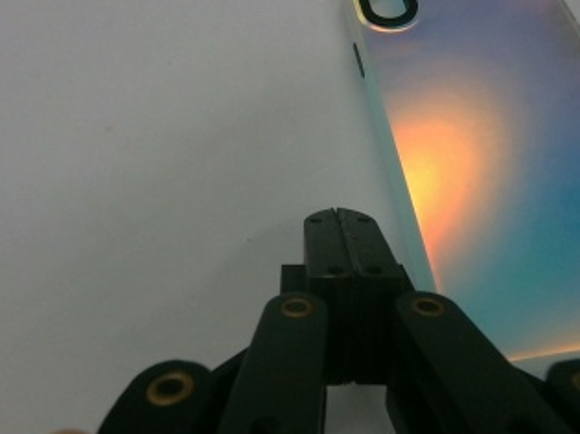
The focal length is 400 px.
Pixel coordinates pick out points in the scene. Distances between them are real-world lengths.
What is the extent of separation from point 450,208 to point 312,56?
0.270 feet

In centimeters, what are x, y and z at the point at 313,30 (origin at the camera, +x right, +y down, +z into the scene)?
(0.9, -7.3, 15.5)

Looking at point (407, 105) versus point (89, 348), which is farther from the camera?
point (407, 105)

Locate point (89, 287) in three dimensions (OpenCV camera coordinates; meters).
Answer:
(-0.058, 0.021, 0.118)

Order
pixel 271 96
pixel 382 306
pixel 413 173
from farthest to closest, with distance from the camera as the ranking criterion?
pixel 271 96 → pixel 413 173 → pixel 382 306

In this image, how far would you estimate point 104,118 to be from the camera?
144mm

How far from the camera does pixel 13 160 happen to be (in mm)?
138

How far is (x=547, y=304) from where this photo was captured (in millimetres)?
90

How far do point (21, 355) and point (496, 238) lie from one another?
0.129 meters

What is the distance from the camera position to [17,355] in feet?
0.363

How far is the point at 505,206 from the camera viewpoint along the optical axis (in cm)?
10.2

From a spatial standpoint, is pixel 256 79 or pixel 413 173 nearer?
pixel 413 173

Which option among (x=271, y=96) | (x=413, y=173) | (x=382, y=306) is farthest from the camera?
(x=271, y=96)

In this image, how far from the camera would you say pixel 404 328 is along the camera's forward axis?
0.065 metres

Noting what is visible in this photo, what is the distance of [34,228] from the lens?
127 millimetres

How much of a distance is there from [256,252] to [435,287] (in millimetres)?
51

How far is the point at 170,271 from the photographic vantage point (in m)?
0.118

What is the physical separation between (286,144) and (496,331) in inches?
3.26

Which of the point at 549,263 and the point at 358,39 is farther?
the point at 358,39

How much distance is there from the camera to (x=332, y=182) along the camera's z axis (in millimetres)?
127

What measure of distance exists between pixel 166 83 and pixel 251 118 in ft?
0.120

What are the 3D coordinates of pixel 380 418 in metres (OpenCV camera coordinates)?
(0.020, 0.046, 0.090)
